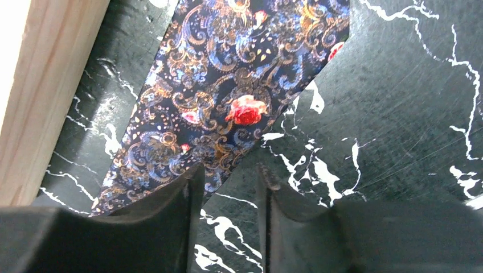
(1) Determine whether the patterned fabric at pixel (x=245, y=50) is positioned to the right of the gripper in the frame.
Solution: Yes
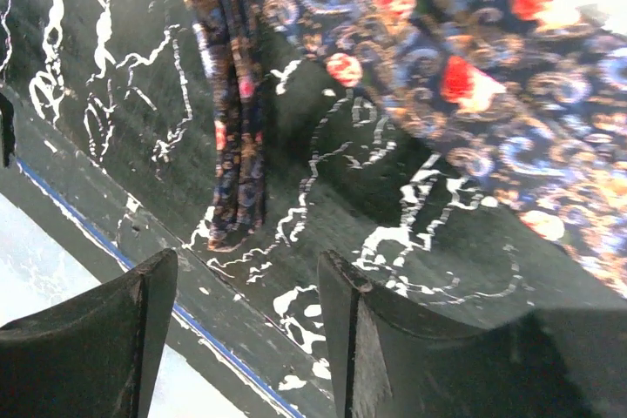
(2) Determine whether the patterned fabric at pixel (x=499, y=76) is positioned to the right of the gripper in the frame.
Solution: Yes
